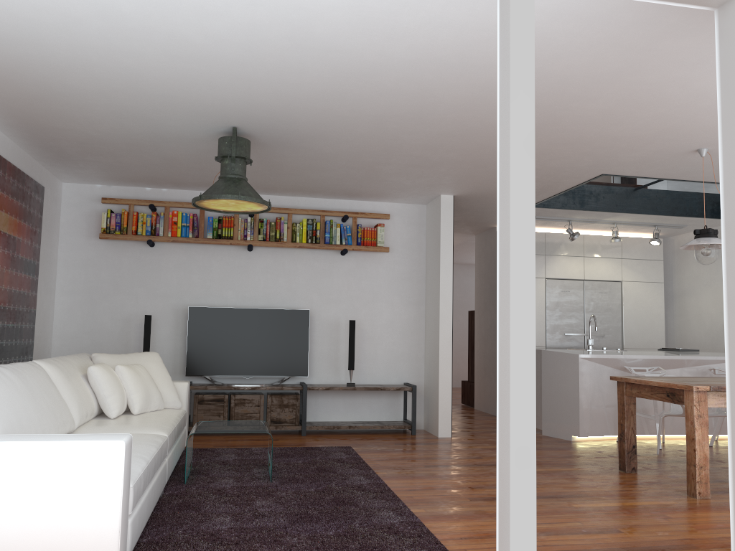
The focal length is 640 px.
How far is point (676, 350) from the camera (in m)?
7.362
